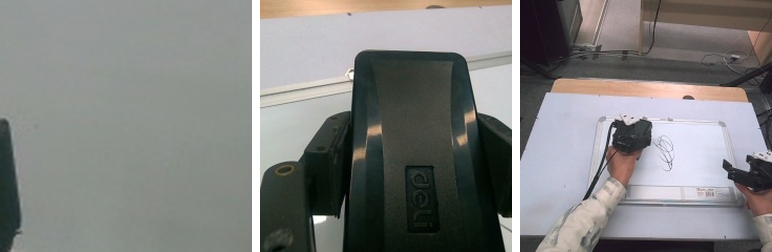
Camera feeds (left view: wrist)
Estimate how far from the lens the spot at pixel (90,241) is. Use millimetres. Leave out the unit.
167
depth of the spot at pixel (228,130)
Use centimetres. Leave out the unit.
18.5
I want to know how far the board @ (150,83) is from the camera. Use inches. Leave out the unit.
8.1
